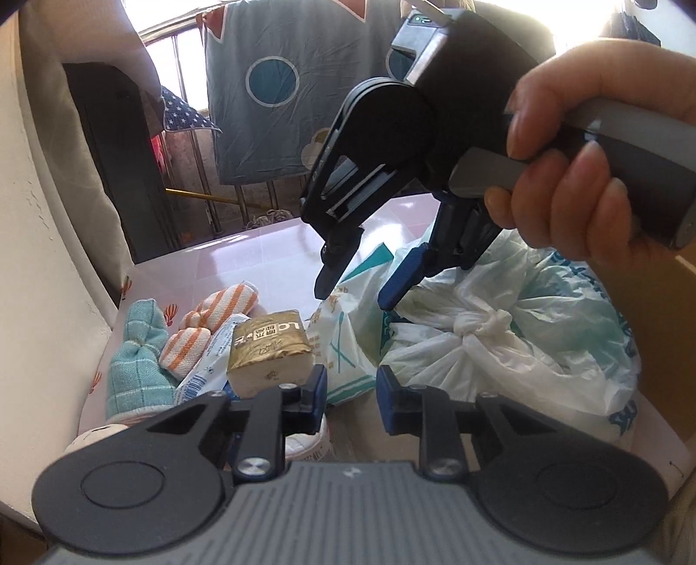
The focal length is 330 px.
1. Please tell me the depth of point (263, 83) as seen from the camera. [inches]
41.4 inches
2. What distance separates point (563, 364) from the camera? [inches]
5.7 inches
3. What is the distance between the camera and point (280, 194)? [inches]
56.2 inches
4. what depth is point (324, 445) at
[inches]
6.1 inches
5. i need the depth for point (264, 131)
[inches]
46.0 inches
